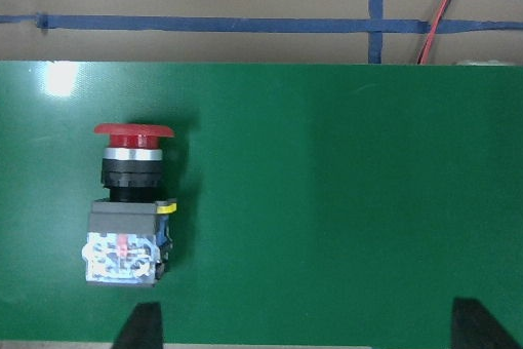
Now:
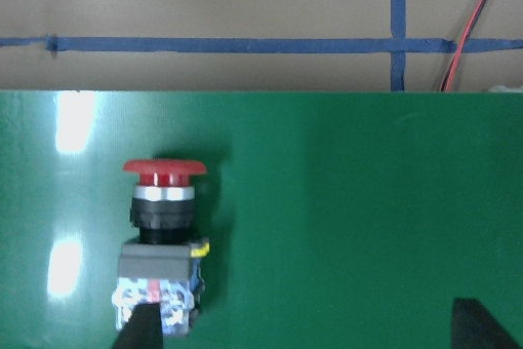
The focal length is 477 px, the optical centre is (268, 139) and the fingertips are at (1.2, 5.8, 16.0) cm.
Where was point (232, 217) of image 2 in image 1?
[199, 180]
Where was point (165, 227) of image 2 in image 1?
[133, 185]
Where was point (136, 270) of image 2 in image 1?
[106, 225]
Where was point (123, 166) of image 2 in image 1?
[94, 129]
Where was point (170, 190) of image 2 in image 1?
[139, 151]
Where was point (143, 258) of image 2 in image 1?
[112, 214]
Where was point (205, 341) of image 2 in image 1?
[172, 293]
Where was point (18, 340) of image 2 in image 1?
out of view
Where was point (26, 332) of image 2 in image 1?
[1, 287]
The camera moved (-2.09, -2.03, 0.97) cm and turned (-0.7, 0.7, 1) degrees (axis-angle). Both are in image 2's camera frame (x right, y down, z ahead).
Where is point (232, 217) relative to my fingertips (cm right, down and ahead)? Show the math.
Match in image 1: (199, 180)
Lens distortion: small
With the camera's turn undone = (199, 180) rotated by (0.7, -0.7, -1) degrees = (194, 175)
Parallax in y = 175 - 217 = -42 px
Pixels from centre = 175 - 139 = 36 px
Depth = (focal length · move down - pixels from centre · move ahead) / parallax = (477 · (-2.03) - 36 · 0.97) / (-42) = (-968.31 - 34.92) / (-42) = -1003.23 / (-42) = 23.9 cm
Right of the camera = (x - centre x) · depth / focal length = (232 - 268) · 23.9 / 477 = -1.8 cm
Down from the camera = (y - centre y) · depth / focal length = (217 - 139) · 23.9 / 477 = 3.9 cm
Offset = (right, down, depth) - fingertips = (-1.8, 3.9, 23.9) - (1.2, 5.8, 16.0) = (-3.0, -1.9, 7.9) cm
Would the fingertips close on that exact spot? no
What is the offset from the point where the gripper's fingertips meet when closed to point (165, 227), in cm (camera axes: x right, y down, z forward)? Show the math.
Match in image 1: (133, 185)
Lens distortion: small
With the camera's turn undone = (133, 185) rotated by (0.7, -0.7, -1) degrees = (128, 182)
Parallax in y = 182 - 227 = -45 px
Pixels from centre = 182 - 139 = 43 px
Depth = (focal length · move down - pixels from centre · move ahead) / parallax = (477 · (-2.03) - 43 · 0.97) / (-45) = (-968.31 - 41.71) / (-45) = -1010.02 / (-45) = 22.4 cm
Right of the camera = (x - centre x) · depth / focal length = (165 - 268) · 22.4 / 477 = -4.8 cm
Down from the camera = (y - centre y) · depth / focal length = (227 - 139) · 22.4 / 477 = 4.1 cm
Offset = (right, down, depth) - fingertips = (-4.8, 4.1, 22.4) - (1.2, 5.8, 16.0) = (-6.0, -1.7, 6.4) cm
Would the fingertips close on that exact spot? no
